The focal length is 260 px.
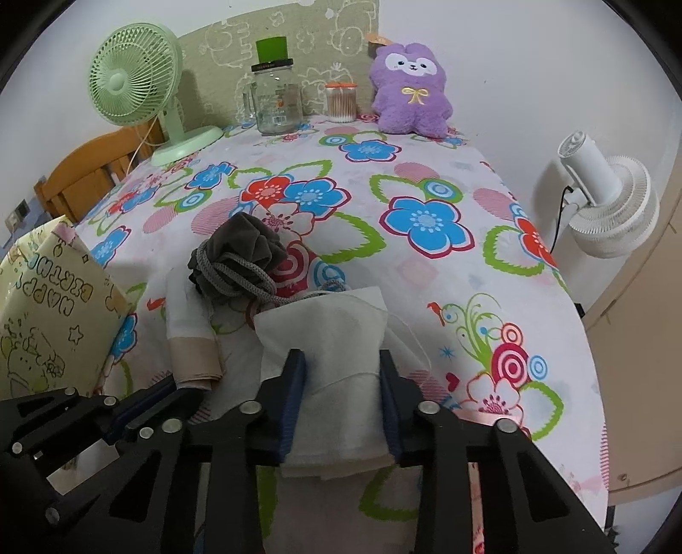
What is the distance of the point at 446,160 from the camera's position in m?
0.30

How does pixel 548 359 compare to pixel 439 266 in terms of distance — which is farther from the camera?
pixel 439 266

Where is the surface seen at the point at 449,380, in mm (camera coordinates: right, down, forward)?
(59, 47, 126)

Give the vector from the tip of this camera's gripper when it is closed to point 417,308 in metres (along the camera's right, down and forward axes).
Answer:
(0.047, -0.027, 0.026)

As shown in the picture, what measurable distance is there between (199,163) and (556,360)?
500 mm

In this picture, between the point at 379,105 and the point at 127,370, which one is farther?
the point at 379,105

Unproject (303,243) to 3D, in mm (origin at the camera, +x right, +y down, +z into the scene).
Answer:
(-27, -37, 197)

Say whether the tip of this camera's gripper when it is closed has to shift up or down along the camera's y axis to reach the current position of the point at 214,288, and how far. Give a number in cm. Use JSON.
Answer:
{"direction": "up", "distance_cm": 3.8}

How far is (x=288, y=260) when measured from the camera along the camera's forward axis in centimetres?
18.6

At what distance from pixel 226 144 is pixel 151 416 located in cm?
46.7

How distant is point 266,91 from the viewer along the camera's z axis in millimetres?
326

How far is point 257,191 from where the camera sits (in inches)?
10.08

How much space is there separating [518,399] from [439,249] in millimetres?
121

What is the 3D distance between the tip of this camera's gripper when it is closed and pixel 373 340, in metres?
0.03

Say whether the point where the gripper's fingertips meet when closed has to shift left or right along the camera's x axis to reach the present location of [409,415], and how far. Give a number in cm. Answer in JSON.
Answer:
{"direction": "right", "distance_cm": 2.2}

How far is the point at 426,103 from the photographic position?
0.32 m

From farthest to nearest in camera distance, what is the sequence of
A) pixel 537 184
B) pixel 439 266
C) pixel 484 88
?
pixel 537 184 > pixel 484 88 > pixel 439 266

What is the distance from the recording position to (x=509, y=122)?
0.41 meters

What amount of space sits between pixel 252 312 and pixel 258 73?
0.41m

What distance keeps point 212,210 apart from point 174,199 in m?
0.09

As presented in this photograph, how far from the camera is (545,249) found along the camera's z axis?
0.19 metres

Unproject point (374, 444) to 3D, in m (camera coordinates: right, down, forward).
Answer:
(0.014, 0.058, 0.088)

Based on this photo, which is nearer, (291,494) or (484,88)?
(291,494)

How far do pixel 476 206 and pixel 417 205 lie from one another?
0.213 feet

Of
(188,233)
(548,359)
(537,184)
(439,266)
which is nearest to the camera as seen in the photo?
(548,359)

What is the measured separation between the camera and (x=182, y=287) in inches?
5.68

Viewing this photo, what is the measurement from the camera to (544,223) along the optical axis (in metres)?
0.59
